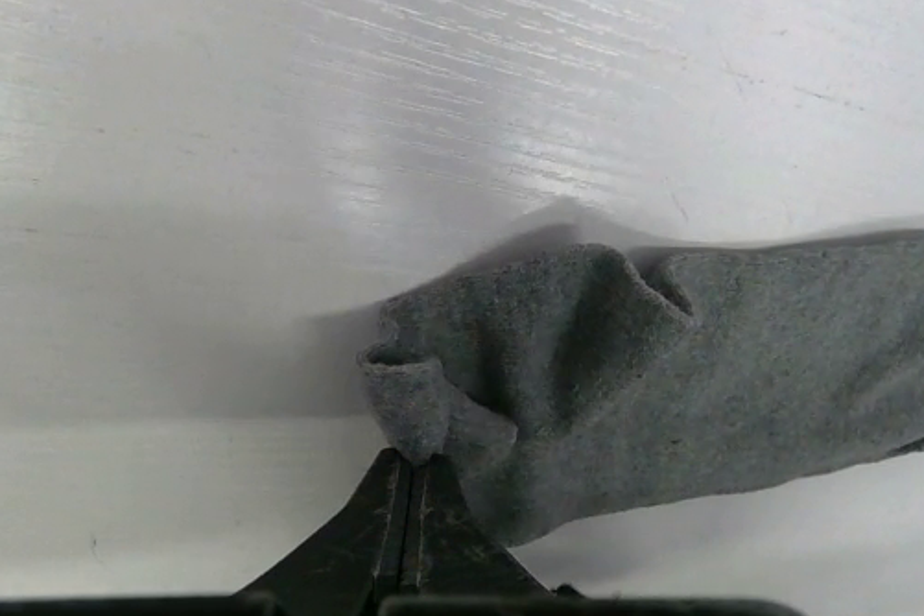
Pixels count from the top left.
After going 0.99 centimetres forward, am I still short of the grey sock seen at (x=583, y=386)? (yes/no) yes
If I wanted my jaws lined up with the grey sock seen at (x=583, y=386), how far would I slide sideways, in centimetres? Roughly 3.8 centimetres to the right for the grey sock seen at (x=583, y=386).
